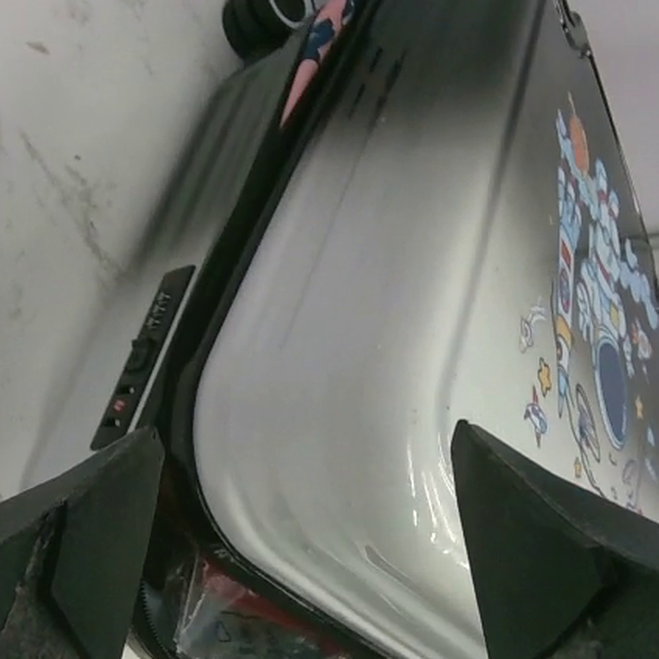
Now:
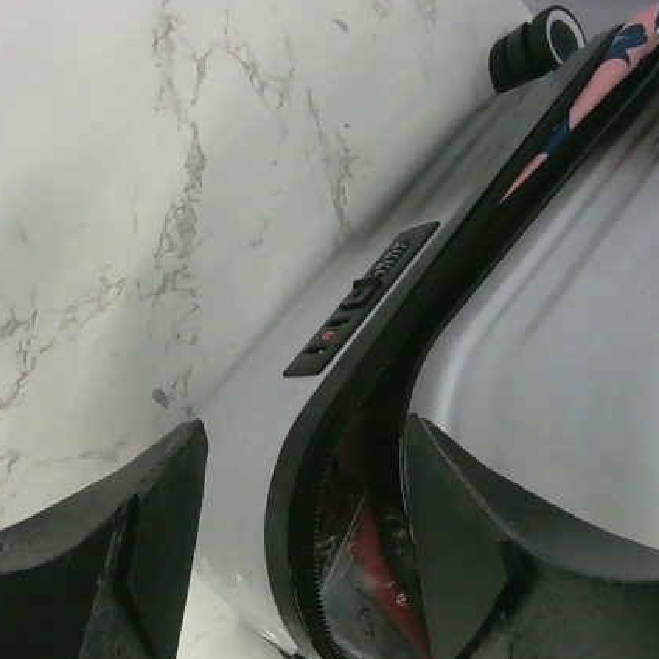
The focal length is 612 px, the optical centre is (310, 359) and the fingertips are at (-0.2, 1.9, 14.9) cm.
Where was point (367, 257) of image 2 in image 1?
[140, 304]
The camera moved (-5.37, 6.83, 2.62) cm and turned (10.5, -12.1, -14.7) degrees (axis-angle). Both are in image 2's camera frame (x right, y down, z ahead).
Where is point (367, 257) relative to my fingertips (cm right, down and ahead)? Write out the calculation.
Same point in image 1: (140, 304)
Lens distortion: small
Corrected for the turn = (140, 304) rotated by (-10.5, 12.1, 14.7) degrees = (277, 392)
Disparity in y = 392 - 257 = 135 px
Pixels from centre = 392 - 359 = 33 px
Depth = (focal length · move down - pixels from centre · move ahead) / disparity = (612 · 6.83 - 33 · 2.62) / 135 = (4179.96 - 86.46) / 135 = 4093.5 / 135 = 30.3 cm
Right of the camera = (x - centre x) · depth / focal length = (367 - 310) · 30.3 / 612 = 2.8 cm
Down from the camera = (y - centre y) · depth / focal length = (257 - 359) · 30.3 / 612 = -5.0 cm
From the fingertips = (right, down, depth) - fingertips = (2.8, -5.0, 30.3) - (-0.2, 1.9, 14.9) = (3.0, -6.9, 15.4) cm
Between the fingers? no
